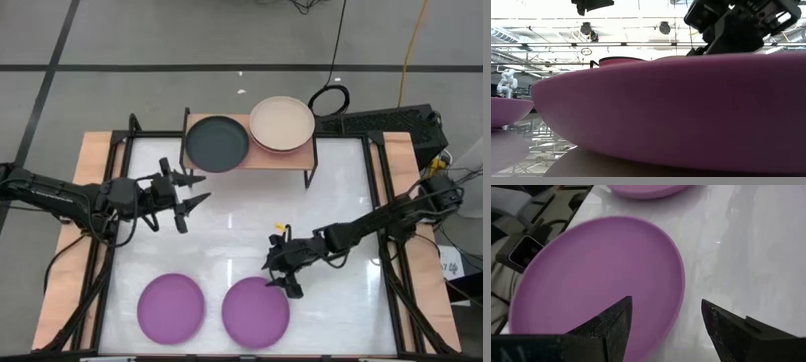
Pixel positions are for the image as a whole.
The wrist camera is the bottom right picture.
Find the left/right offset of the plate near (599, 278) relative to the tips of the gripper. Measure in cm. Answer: Looks like 7.6 cm left.
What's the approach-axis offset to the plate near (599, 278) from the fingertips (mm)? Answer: Roughly 100 mm ahead of the tips.
